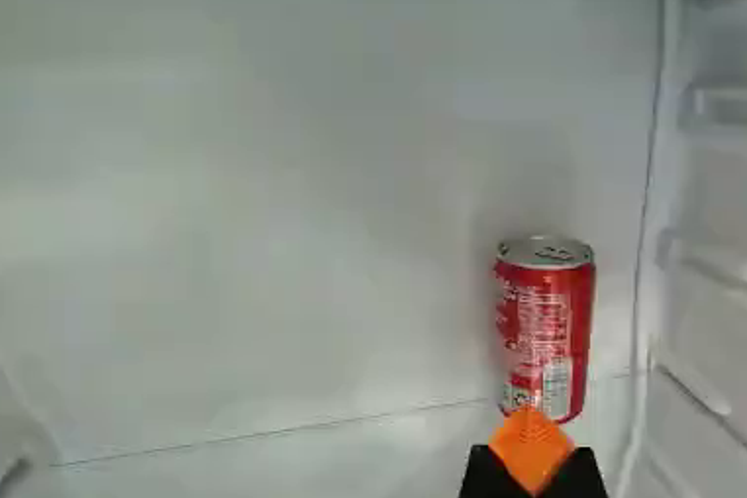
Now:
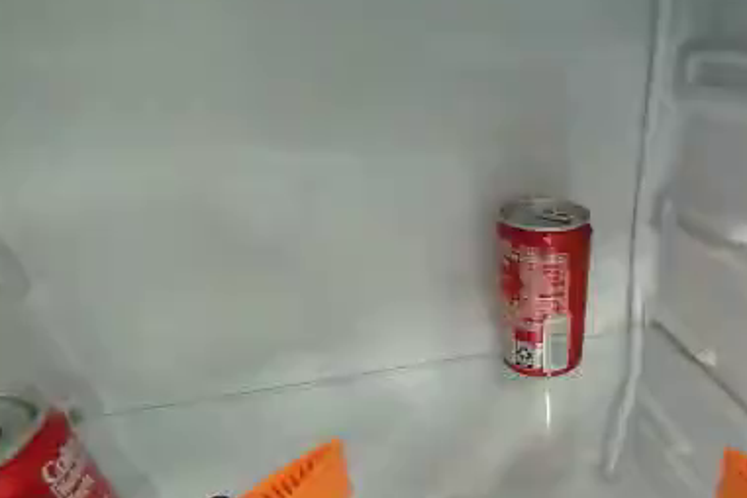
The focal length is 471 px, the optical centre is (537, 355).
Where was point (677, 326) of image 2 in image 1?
[687, 372]
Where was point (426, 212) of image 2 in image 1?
[418, 249]
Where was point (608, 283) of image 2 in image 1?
[611, 325]
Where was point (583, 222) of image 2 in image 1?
[585, 260]
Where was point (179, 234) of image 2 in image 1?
[149, 269]
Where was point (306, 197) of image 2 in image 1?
[290, 231]
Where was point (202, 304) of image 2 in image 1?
[172, 345]
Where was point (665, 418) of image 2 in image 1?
[674, 470]
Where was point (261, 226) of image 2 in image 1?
[240, 262]
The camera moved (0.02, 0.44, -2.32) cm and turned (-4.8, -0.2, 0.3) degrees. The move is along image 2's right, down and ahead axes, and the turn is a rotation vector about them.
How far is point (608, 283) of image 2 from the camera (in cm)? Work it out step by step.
Match in image 1: (611, 325)
Lens distortion: small
With the camera's turn undone = (611, 325) rotated by (4.8, 0.2, -0.3) degrees = (613, 285)
Disparity in x = 613 - 608 = 5 px, too small to triangulate
Depth ≈ 36.0 cm
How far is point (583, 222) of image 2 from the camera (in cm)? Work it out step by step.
Match in image 1: (585, 260)
Lens distortion: small
With the camera's turn undone = (585, 260) rotated by (4.8, 0.2, -0.3) degrees = (587, 218)
Disparity in x = 587 - 583 = 4 px, too small to triangulate
Depth ≈ 26.8 cm
